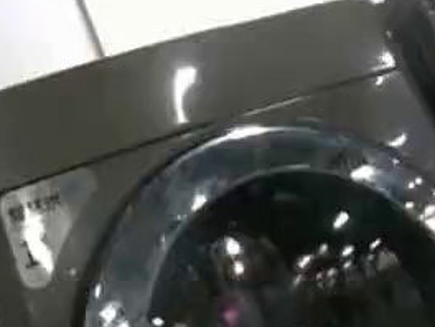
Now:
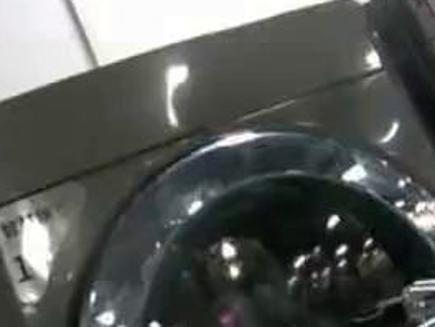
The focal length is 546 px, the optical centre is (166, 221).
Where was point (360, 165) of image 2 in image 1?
[370, 163]
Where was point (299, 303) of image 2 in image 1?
[304, 301]
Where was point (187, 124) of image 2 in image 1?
[195, 117]
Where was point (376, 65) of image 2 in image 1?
[388, 64]
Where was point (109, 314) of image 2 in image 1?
[112, 310]
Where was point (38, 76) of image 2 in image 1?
[46, 70]
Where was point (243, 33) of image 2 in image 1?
[255, 28]
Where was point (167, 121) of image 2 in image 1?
[174, 113]
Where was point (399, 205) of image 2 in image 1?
[409, 206]
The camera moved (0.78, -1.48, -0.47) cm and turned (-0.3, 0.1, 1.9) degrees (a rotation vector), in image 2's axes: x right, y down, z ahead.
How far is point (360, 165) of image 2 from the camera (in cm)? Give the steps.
Match in image 1: (370, 163)
Lens distortion: small
Corrected for the turn = (370, 163) rotated by (0.3, -0.1, -1.9) degrees = (367, 153)
Shift in y = 153 - 165 = -12 px
Pixels from centre = 153 - 221 = -68 px
Depth = (focal length · move down - pixels from centre · move ahead) / shift = (546 · (-1.48) - (-68) · (-0.47)) / (-12) = (-808.08 - 31.96) / (-12) = -840.04 / (-12) = 70.0 cm
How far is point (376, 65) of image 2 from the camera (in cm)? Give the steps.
Match in image 1: (388, 64)
Lens distortion: small
Corrected for the turn = (388, 64) rotated by (0.3, -0.1, -1.9) degrees = (382, 54)
Shift in y = 54 - 65 = -11 px
Pixels from centre = 54 - 221 = -167 px
Depth = (focal length · move down - pixels from centre · move ahead) / shift = (546 · (-1.48) - (-167) · (-0.47)) / (-11) = (-808.08 - 78.49) / (-11) = -886.57 / (-11) = 80.6 cm
